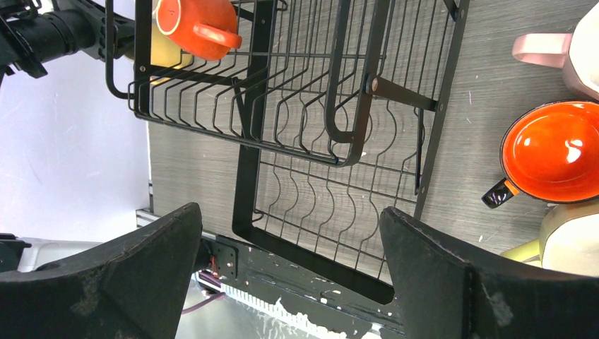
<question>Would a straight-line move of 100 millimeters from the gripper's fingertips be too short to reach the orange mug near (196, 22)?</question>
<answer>yes</answer>
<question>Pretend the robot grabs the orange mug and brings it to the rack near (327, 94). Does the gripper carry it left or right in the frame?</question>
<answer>right</answer>
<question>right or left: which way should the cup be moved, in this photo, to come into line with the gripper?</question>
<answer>left</answer>
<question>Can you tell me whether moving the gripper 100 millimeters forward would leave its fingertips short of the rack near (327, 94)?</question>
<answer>no</answer>
